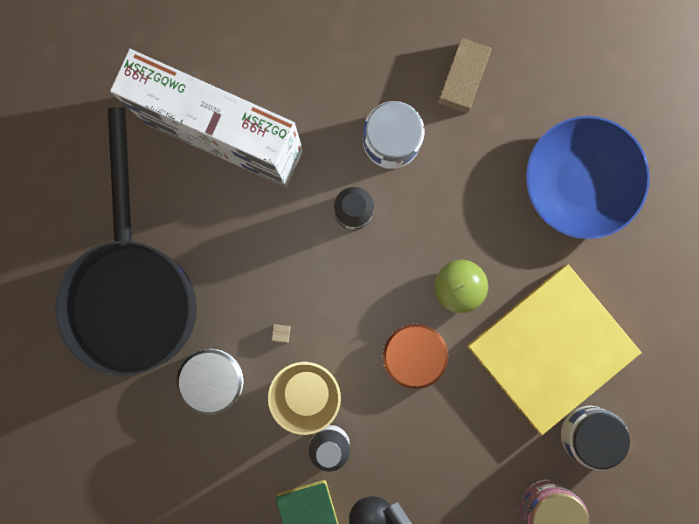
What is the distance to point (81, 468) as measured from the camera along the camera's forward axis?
1.829m

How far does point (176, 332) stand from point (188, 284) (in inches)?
3.49

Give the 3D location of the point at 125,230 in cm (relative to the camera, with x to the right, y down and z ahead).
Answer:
(-28.1, -4.0, 174.4)

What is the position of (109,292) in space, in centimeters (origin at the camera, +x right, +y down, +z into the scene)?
(-31.6, 4.0, 183.3)

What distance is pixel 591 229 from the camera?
71.38 inches

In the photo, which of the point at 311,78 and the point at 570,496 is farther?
the point at 311,78

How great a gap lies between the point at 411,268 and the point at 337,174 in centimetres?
15.9

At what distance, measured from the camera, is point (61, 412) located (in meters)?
1.832

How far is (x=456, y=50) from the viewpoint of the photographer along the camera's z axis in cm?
181.9

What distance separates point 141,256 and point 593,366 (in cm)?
60.9

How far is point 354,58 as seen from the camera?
72.73 inches

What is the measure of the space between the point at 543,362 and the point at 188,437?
18.74 inches

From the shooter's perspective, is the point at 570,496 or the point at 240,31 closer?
the point at 570,496

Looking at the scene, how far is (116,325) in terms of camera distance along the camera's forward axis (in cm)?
183.1

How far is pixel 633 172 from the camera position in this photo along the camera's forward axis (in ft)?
5.969

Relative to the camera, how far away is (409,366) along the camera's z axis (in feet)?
5.902
